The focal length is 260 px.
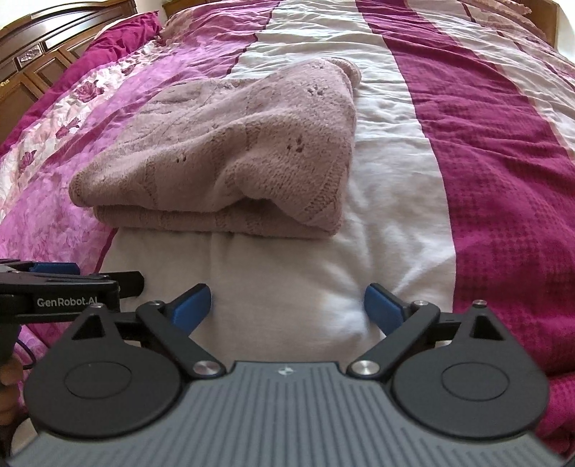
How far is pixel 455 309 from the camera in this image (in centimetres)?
12.6

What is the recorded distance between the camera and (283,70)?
0.203 metres

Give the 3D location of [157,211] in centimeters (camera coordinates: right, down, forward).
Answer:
(-9.7, -1.0, 18.5)

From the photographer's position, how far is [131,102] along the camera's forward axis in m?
0.442

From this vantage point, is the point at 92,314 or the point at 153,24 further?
the point at 153,24

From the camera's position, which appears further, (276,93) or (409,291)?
(276,93)

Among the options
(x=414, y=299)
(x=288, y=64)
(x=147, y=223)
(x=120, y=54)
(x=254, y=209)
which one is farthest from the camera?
(x=120, y=54)

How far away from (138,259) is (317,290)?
14.3cm

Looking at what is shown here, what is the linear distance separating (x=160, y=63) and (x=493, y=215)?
2.849ft

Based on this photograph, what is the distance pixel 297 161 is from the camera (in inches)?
5.39

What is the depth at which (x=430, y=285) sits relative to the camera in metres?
0.137

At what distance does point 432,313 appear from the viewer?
0.080 metres

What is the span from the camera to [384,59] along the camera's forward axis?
341 millimetres

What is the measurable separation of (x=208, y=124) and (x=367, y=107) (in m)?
0.160

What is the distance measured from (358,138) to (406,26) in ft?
1.711

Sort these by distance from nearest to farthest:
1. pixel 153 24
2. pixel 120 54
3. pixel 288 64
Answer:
1. pixel 288 64
2. pixel 120 54
3. pixel 153 24

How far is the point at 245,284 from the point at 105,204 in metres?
0.130

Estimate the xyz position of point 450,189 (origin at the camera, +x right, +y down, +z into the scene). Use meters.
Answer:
(0.117, -0.026, 0.166)

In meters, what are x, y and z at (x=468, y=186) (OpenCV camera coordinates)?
(0.132, -0.029, 0.163)

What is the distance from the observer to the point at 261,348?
5.26 inches

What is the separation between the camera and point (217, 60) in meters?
0.495

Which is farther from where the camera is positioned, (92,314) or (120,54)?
(120,54)

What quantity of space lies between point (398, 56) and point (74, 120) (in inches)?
30.44
